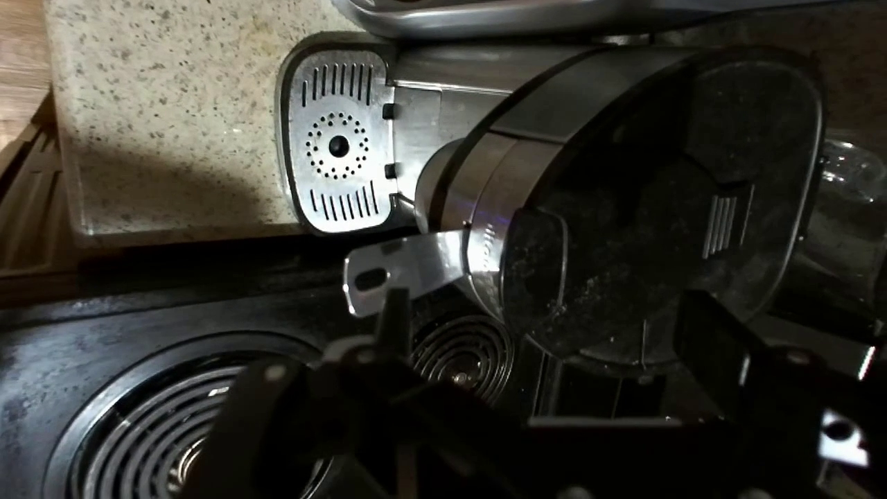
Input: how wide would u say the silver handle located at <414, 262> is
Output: 24 millimetres
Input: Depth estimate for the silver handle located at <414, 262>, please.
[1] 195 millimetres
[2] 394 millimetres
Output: 1
